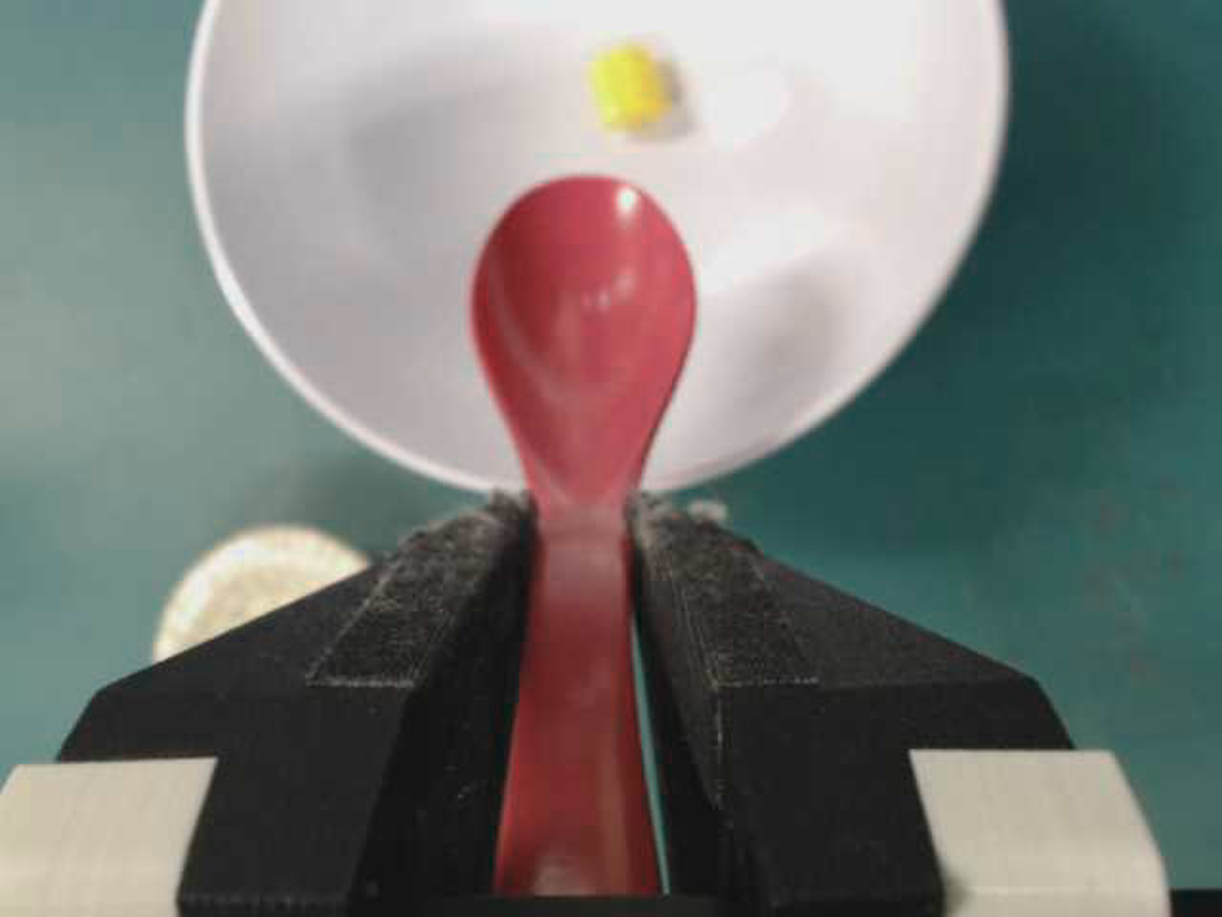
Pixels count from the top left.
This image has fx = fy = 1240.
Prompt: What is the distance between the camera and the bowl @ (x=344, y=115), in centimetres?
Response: Depth: 26.5 cm.

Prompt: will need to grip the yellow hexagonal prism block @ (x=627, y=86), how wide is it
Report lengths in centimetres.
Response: Just about 1.6 cm.

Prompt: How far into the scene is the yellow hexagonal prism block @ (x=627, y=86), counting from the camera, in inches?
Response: Roughly 10.6 in.

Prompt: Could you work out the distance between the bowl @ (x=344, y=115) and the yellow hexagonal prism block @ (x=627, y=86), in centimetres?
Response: ~6.1 cm

